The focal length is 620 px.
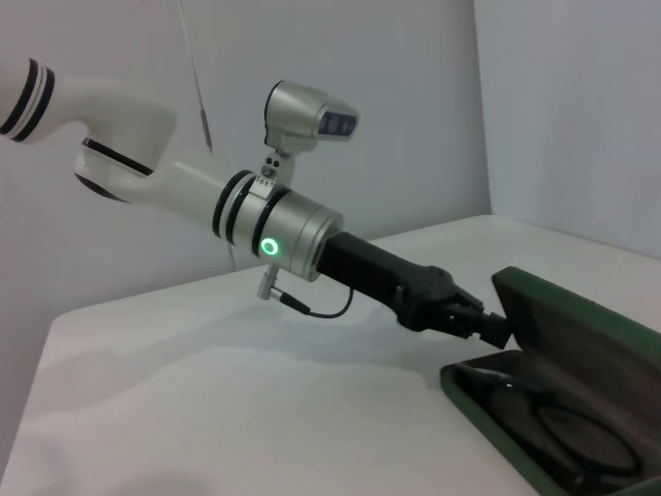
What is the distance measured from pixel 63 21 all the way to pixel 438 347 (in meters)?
0.501

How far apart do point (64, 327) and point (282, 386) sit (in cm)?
30.0

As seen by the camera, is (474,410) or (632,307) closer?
(474,410)

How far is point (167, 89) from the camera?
70.6cm

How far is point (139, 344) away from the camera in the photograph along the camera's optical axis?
23.43 inches

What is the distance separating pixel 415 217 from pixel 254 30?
33.3cm

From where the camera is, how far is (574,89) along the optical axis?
0.680 m

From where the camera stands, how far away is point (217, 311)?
65.6 cm

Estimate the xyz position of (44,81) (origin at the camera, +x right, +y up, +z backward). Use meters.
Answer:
(-0.185, 0.107, -0.400)

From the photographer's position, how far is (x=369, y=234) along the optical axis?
0.861m

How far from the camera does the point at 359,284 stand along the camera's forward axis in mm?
438

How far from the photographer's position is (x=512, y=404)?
0.411 m

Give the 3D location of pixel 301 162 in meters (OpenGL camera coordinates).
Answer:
(-0.046, 0.110, -0.789)

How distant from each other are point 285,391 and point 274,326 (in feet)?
0.419

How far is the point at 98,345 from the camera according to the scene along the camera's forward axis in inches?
23.84

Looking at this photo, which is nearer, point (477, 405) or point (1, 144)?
point (477, 405)

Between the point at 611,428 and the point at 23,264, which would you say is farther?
the point at 23,264

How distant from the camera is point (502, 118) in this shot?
31.83 inches

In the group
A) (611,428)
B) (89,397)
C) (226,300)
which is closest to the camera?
(611,428)

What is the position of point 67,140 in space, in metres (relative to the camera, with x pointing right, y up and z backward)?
(-0.292, 0.119, -0.685)

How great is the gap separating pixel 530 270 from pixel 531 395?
27.3 cm

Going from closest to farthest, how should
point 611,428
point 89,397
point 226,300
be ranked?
1. point 611,428
2. point 89,397
3. point 226,300

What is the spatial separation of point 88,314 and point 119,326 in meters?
0.063
